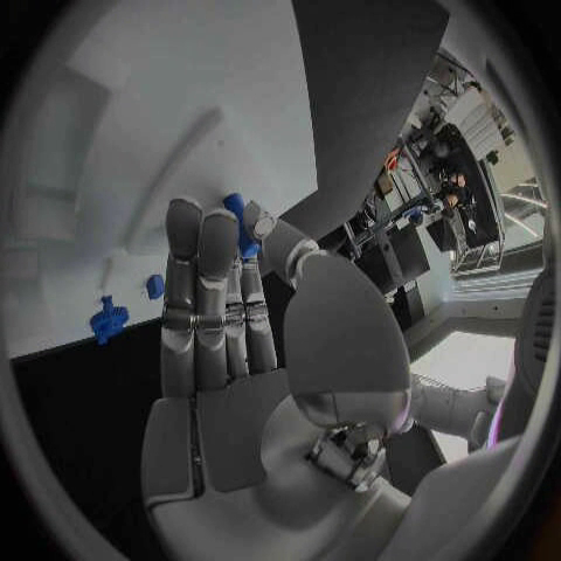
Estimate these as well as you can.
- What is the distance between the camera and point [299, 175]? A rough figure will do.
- 152 millimetres
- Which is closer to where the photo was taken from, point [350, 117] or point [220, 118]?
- point [220, 118]
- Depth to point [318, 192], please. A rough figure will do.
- 219 millimetres
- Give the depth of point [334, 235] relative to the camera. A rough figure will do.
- 1235 millimetres
